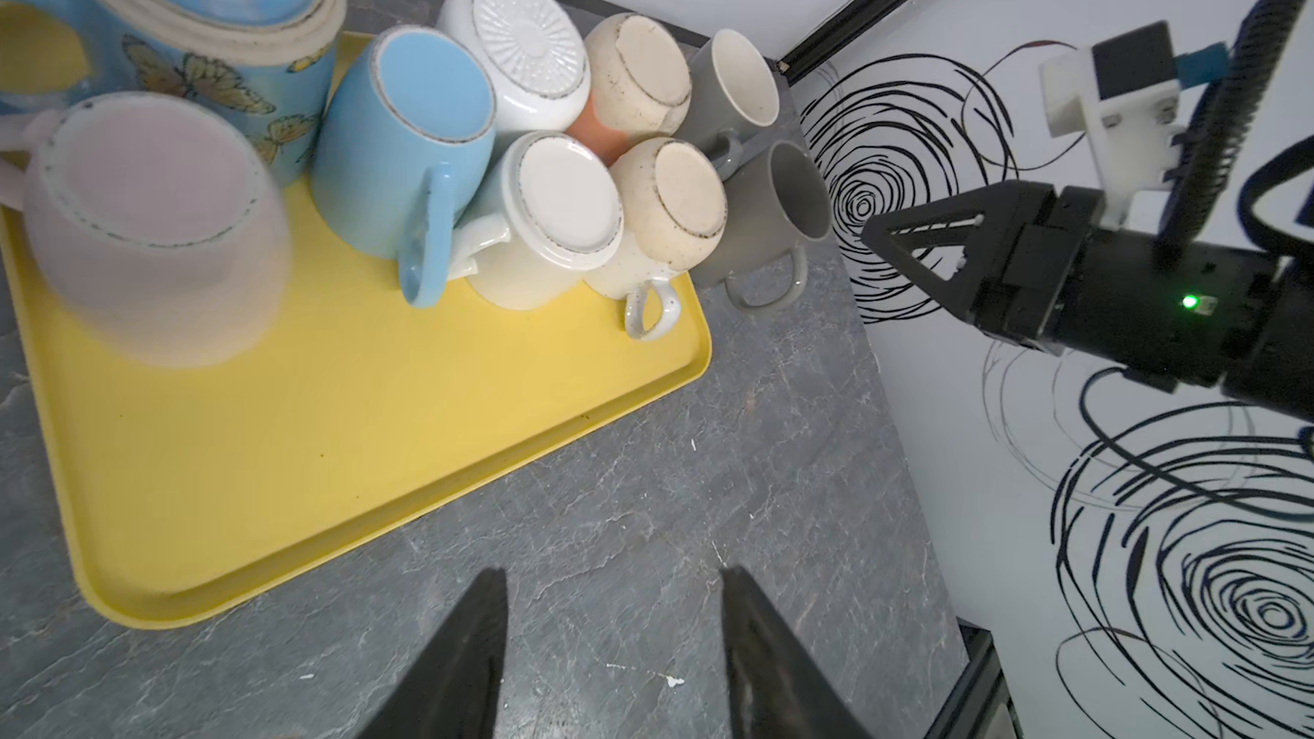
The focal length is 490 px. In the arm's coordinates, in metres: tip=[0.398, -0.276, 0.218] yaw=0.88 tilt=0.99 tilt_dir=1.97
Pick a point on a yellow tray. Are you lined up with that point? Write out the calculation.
Yellow tray: at (227, 472)
Going straight down, the gripper lands at: (374, 543)
Offset right in the image ≈ -0.068 m
Offset up in the image ≈ 0.031 m
Image right, in the arm's axes = (cos(yaw), sin(yaw)) = (cos(0.88), sin(0.88)) = (0.637, 0.771)
Image up, in the arm's axes = (-sin(yaw), cos(yaw)) = (-0.771, 0.637)
Move = offset right × image right + offset up × image up = -0.068 × (0.637, 0.771) + 0.031 × (-0.771, 0.637) = (-0.067, -0.033) m
Target = tip + move = (0.398, -0.276) + (-0.067, -0.033) = (0.331, -0.309) m
Length of the move = √((-0.067)² + (-0.033)²) = 0.075 m
Lined up (within 0.02 m)? 0.075 ≥ 0.02, so no
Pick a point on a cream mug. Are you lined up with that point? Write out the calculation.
Cream mug: at (145, 194)
Going straight down, the gripper lands at: (374, 543)
Offset right in the image ≈ -0.103 m
Offset up in the image ≈ 0.100 m
Image right, in the arm's axes = (cos(yaw), sin(yaw)) = (cos(0.88), sin(0.88)) = (0.637, 0.771)
Image up, in the arm's axes = (-sin(yaw), cos(yaw)) = (-0.771, 0.637)
Move = offset right × image right + offset up × image up = -0.103 × (0.637, 0.771) + 0.100 × (-0.771, 0.637) = (-0.143, -0.016) m
Target = tip + move = (0.398, -0.276) + (-0.143, -0.016) = (0.255, -0.292) m
Length of the move = √((-0.143)² + (-0.016)²) = 0.144 m
Lined up (within 0.02 m)? 0.144 ≥ 0.02, so no
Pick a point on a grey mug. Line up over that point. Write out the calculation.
Grey mug: at (764, 206)
Going straight down, the gripper lands at: (374, 543)
Offset right in the image ≈ 0.212 m
Offset up in the image ≈ 0.210 m
Image right, in the arm's axes = (cos(yaw), sin(yaw)) = (cos(0.88), sin(0.88)) = (0.637, 0.771)
Image up, in the arm's axes = (-sin(yaw), cos(yaw)) = (-0.771, 0.637)
Move = offset right × image right + offset up × image up = 0.212 × (0.637, 0.771) + 0.210 × (-0.771, 0.637) = (-0.027, 0.297) m
Target = tip + move = (0.398, -0.276) + (-0.027, 0.297) = (0.371, 0.021) m
Length of the move = √((-0.027)² + 0.297²) = 0.298 m
Already lined up (within 0.02 m)? 0.298 ≥ 0.02, so no
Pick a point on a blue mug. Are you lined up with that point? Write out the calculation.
Blue mug: at (408, 124)
Going straight down, the gripper lands at: (374, 543)
Offset right in the image ≈ -0.033 m (measured in the arm's xy plane; from this camera angle, the point appears right of the landing spot)
Offset up in the image ≈ 0.159 m
Image right, in the arm's axes = (cos(yaw), sin(yaw)) = (cos(0.88), sin(0.88)) = (0.637, 0.771)
Image up, in the arm's axes = (-sin(yaw), cos(yaw)) = (-0.771, 0.637)
Move = offset right × image right + offset up × image up = -0.033 × (0.637, 0.771) + 0.159 × (-0.771, 0.637) = (-0.144, 0.076) m
Target = tip + move = (0.398, -0.276) + (-0.144, 0.076) = (0.254, -0.200) m
Length of the move = √((-0.144)² + 0.076²) = 0.163 m
Lined up (within 0.02 m)? 0.163 ≥ 0.02, so no
